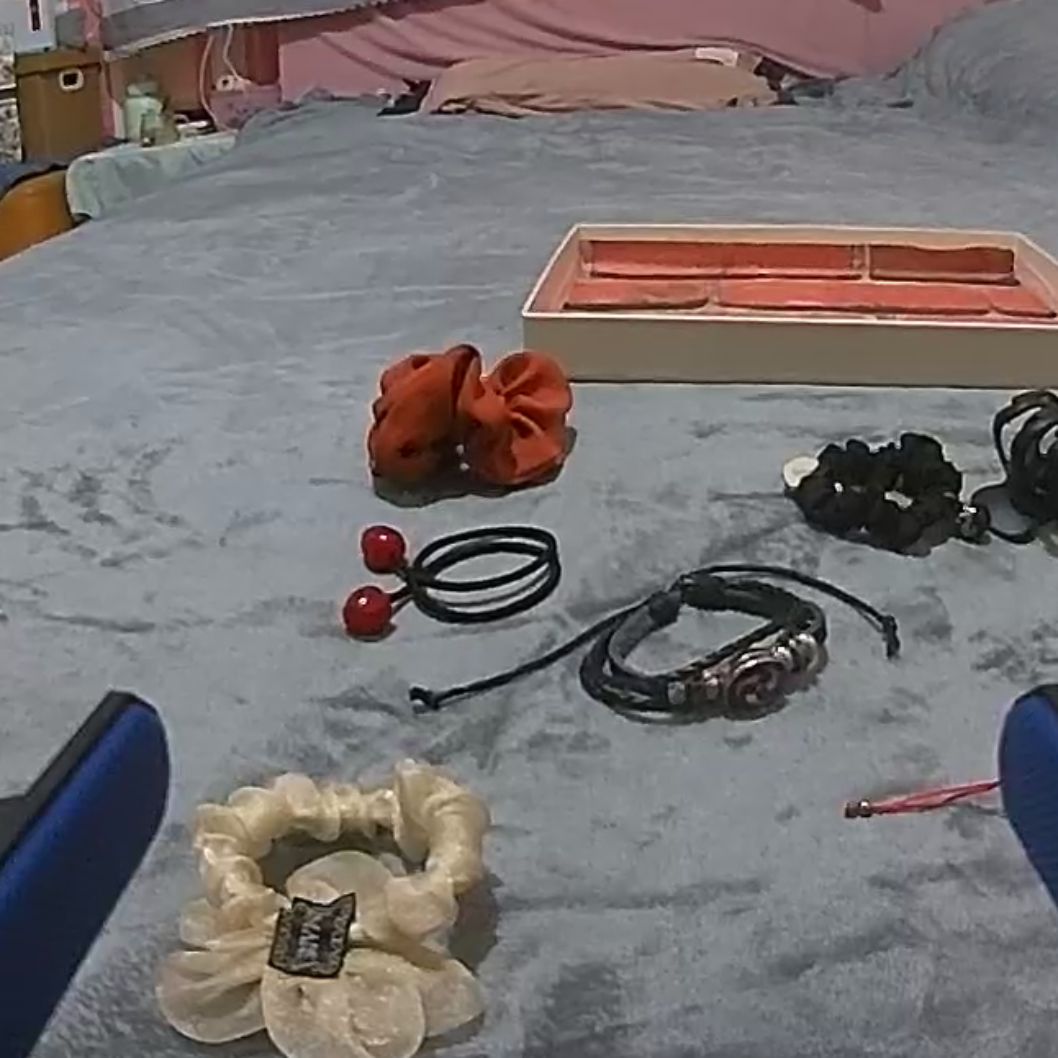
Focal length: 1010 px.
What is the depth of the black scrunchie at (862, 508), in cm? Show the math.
Actual span: about 6.1 cm
Edges: (797, 505), (962, 485)
Span in the image = sqrt((962 - 797)^2 + (505 - 485)^2) = 166 px
Depth = focal length * actual span / span in the image = 1010 * 6.1 / 166 = 37.1 cm
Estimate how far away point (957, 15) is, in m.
1.835
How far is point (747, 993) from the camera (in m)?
0.172
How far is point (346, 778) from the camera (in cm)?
25.0
